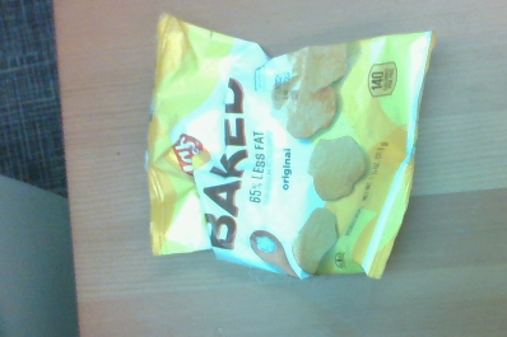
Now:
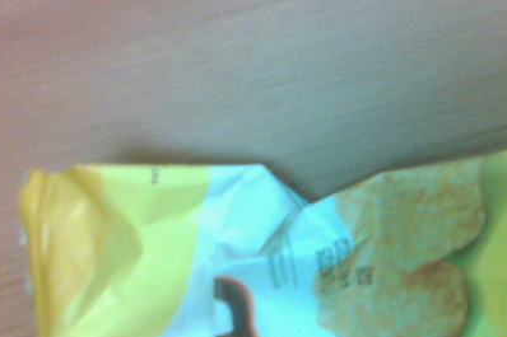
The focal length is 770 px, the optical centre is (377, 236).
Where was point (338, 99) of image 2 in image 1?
[295, 25]
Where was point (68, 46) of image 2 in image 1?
out of view
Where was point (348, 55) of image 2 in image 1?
[303, 6]
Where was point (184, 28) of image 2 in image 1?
out of view
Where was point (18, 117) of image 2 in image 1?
[152, 10]
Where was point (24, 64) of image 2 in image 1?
out of view
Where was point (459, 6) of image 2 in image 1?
out of view
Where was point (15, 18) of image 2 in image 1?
out of view
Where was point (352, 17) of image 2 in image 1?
out of view
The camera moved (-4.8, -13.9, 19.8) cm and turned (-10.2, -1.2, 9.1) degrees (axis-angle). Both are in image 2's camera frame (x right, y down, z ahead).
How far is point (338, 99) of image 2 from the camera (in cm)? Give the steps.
Same point in image 1: (295, 25)
Lens distortion: small
With the camera's turn undone = (295, 25) rotated by (10.2, 1.2, -9.1) degrees = (261, -114)
Disparity in y = -114 − 99 = -213 px
Pixels from centre = -114 − 236 = -350 px
Depth = (focal length × move down − pixels from centre × move ahead) / disparity = (770 × (-13.9) − (-350) × 19.8) / (-213) = (-10703 − (-6930)) / (-213) = -3773 / (-213) = 17.7 cm
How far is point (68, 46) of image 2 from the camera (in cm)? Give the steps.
Same point in image 1: out of view, so can't triangulate
Depth ≈ 17.7 cm
